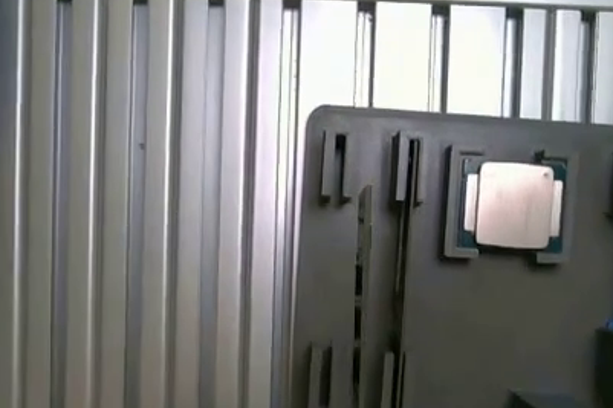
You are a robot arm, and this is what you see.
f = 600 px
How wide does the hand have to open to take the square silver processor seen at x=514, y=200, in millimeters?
48 mm
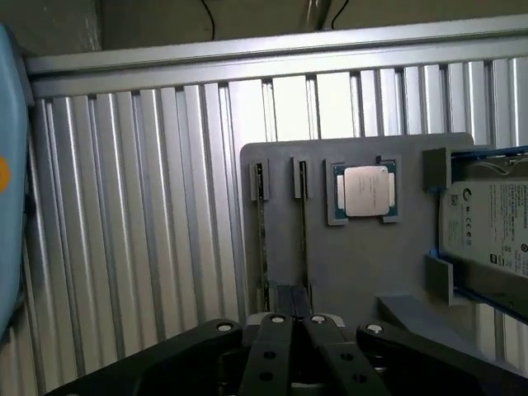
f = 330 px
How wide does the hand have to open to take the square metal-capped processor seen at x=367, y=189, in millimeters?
38 mm
